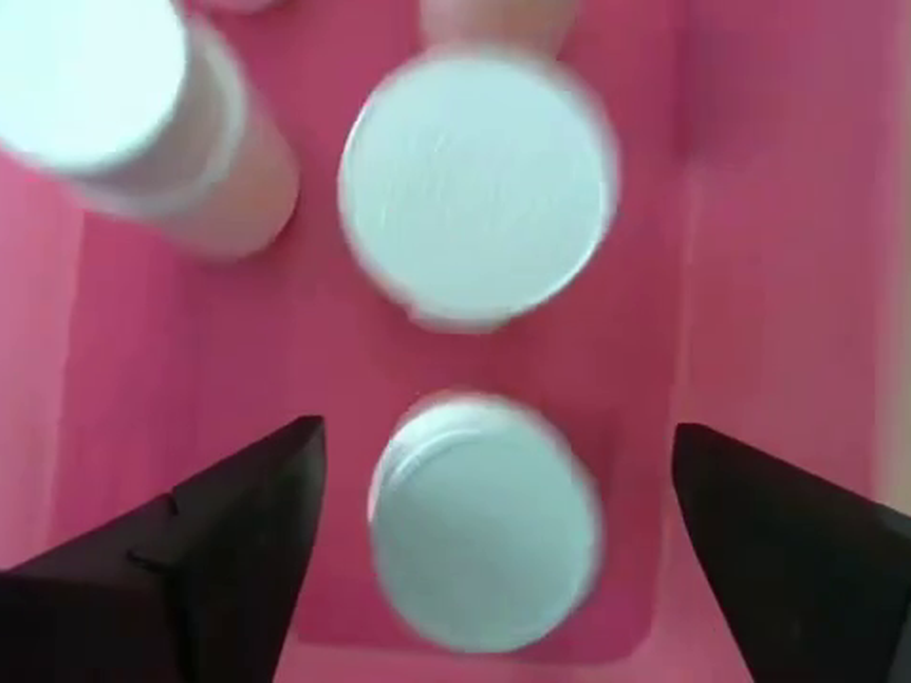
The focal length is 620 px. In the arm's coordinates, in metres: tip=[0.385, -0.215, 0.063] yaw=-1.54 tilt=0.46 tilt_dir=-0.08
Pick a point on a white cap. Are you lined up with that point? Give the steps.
White cap: at (484, 520)
Where the gripper would land: (511, 453)
Offset right in the image ≈ -0.006 m
Offset up in the image ≈ -0.010 m
Image right, in the arm's axes = (cos(yaw), sin(yaw)) = (cos(-1.54), sin(-1.54)) = (0.031, -1.000)
Image up, in the arm's axes = (-sin(yaw), cos(yaw)) = (1.000, 0.031)
Move = offset right × image right + offset up × image up = -0.006 × (0.031, -1.000) + (-0.010) × (1.000, 0.031) = (-0.010, 0.006) m
New position = tip + move = (0.385, -0.215) + (-0.010, 0.006) = (0.375, -0.209) m
Distance to move = √((-0.010)² + 0.006²) = 0.012 m
Lined up (within 0.02 m)? 0.012 < 0.02, so yes
